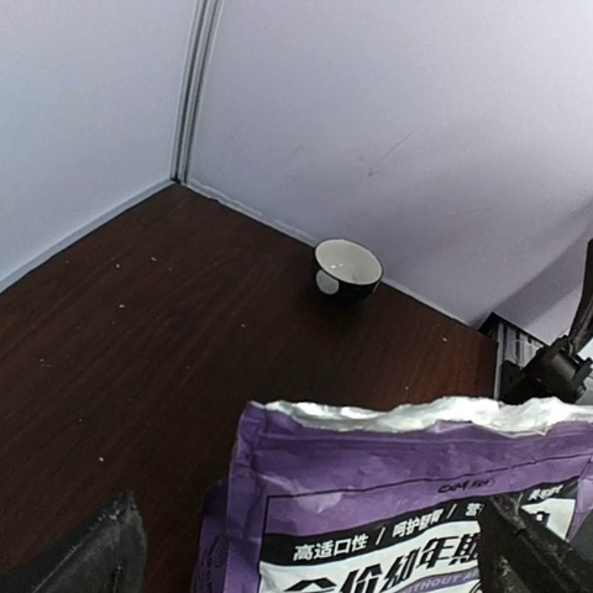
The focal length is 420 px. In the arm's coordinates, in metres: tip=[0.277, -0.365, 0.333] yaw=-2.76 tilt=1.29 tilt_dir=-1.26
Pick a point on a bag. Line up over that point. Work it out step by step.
Bag: pixel (341, 499)
Spot straight below the gripper: (260, 584)
Offset right in the picture ≈ 0.026 m
Offset up in the picture ≈ 0.033 m
Picture right, in the arm's axes = (cos(yaw), sin(yaw)) = (cos(-2.76), sin(-2.76)) = (-0.928, -0.372)
Picture up, in the arm's axes = (-sin(yaw), cos(yaw)) = (0.372, -0.928)
Move = offset right × picture right + offset up × picture up = 0.026 × (-0.928, -0.372) + 0.033 × (0.372, -0.928) = (-0.012, -0.040) m
Target = tip + move = (0.277, -0.365) + (-0.012, -0.040) = (0.265, -0.405) m
Distance to move = √((-0.012)² + (-0.040)²) = 0.042 m
Already lined up (within 0.02 m)? 0.042 ≥ 0.02, so no
